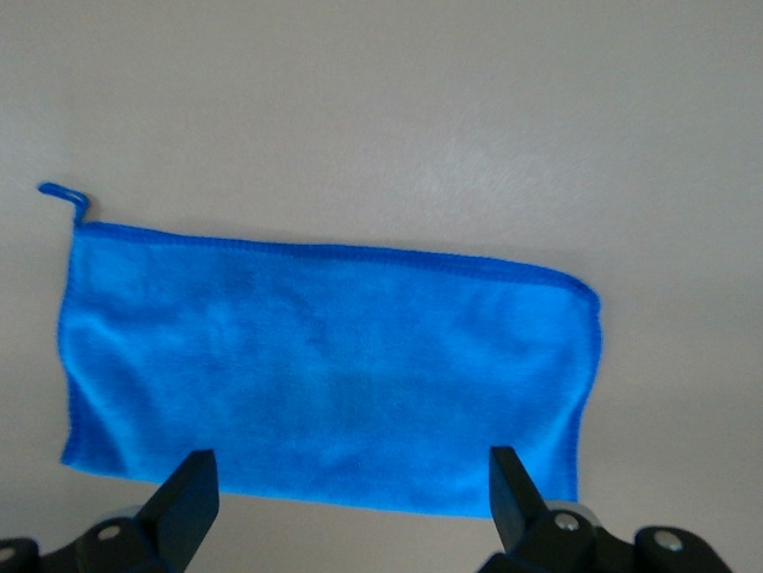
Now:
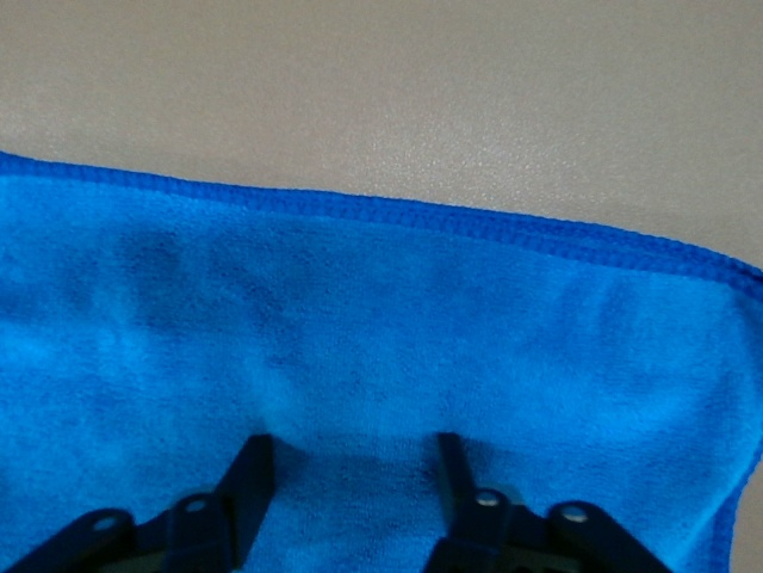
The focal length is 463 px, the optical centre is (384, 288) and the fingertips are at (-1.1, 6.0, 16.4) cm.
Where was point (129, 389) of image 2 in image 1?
[227, 361]
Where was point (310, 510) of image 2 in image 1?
[333, 427]
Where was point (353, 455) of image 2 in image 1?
[357, 394]
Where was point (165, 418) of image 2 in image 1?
[248, 376]
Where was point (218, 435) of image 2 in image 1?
[277, 385]
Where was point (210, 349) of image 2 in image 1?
[273, 336]
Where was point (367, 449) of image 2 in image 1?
[365, 391]
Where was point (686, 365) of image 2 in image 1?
[546, 336]
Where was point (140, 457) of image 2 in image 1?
[233, 400]
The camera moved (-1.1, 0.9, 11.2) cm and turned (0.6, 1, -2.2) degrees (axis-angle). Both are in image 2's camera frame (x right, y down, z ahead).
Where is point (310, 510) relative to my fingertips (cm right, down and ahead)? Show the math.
Match in image 1: (333, 427)
Lens distortion: small
Corrected for the turn = (333, 427) rotated by (-0.6, -1, 2.2) degrees = (319, 430)
Disparity in y = 430 − 510 = -80 px
Pixels from centre = 430 − 288 = 142 px
Depth = (focal length × move down − pixels from centre × move ahead) ÷ disparity = (463 × 0.9 − 142 × 11.2) ÷ (-80) = (416.7 − 1590.4) ÷ (-80) = -1173.7 ÷ (-80) = 14.7 cm
Right of the camera = (x − centre x) × depth ÷ focal length = (310 − 384) × 14.7 ÷ 463 = -2.3 cm
Down from the camera = (y − centre y) × depth ÷ focal length = (510 − 288) × 14.7 ÷ 463 = 7.0 cm
Offset = (right, down, depth) − fingertips = (-2.3, 7.0, 14.7) − (-1.1, 6.0, 16.4) = (-1.2, 1.0, -1.7) cm
Between the fingers? yes
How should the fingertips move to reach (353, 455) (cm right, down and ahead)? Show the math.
Match in image 1: (357, 394)
Lens distortion: small
Corrected for the turn = (357, 394) rotated by (-0.6, -1, 2.2) degrees = (345, 398)
Disparity in y = 398 − 455 = -57 px
Pixels from centre = 398 − 288 = 110 px
Depth = (focal length × move down − pixels from centre × move ahead) ÷ disparity = (463 × 0.9 − 110 × 11.2) ÷ (-57) = (416.7 − 1232) ÷ (-57) = -815.3 ÷ (-57) = 14.3 cm
Right of the camera = (x − centre x) × depth ÷ focal length = (353 − 384) × 14.3 ÷ 463 = -1.0 cm
Down from the camera = (y − centre y) × depth ÷ focal length = (455 − 288) × 14.3 ÷ 463 = 5.2 cm
Offset = (right, down, depth) − fingertips = (-1.0, 5.2, 14.3) − (-1.1, 6.0, 16.4) = (0.1, -0.8, -2.1) cm
Between the fingers? maybe
